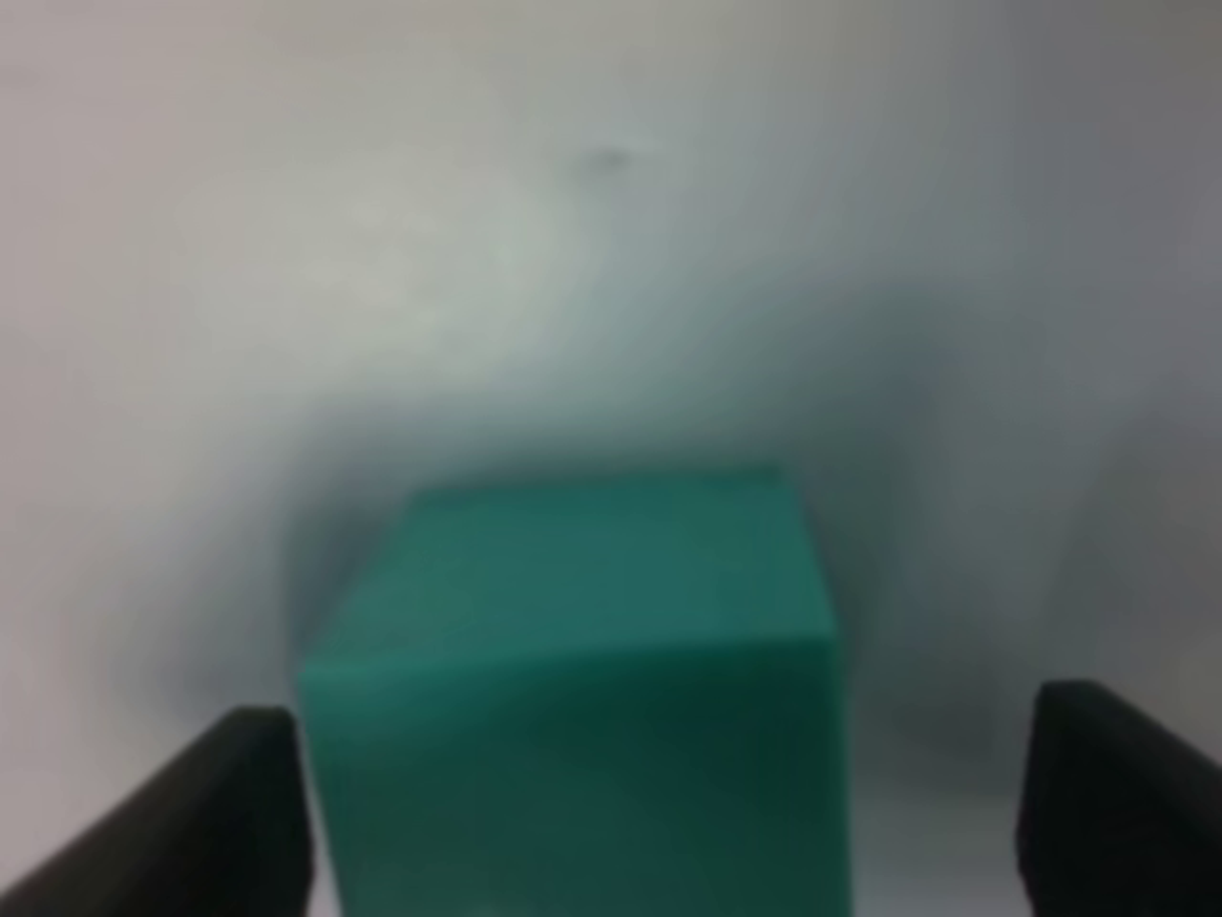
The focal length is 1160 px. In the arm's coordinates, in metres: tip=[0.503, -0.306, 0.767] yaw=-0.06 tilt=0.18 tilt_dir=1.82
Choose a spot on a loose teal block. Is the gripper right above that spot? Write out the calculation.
Loose teal block: pixel (575, 669)
Going straight down, the gripper lands at: (639, 749)
Offset right in the picture ≈ -0.005 m
Offset up in the picture ≈ 0.018 m
Picture right, in the arm's axes = (cos(yaw), sin(yaw)) = (cos(-0.06), sin(-0.06)) = (0.998, -0.060)
Picture up, in the arm's axes = (-sin(yaw), cos(yaw)) = (0.060, 0.998)
Move = offset right · picture right + offset up · picture up = -0.005 · (0.998, -0.060) + 0.018 · (0.060, 0.998) = (-0.004, 0.018) m
Goal = tip + move = (0.503, -0.306) + (-0.004, 0.018) = (0.499, -0.288) m
Distance to move = √((-0.004)² + 0.018²) = 0.018 m
Lined up (within 0.02 m)? 0.018 < 0.02, so yes
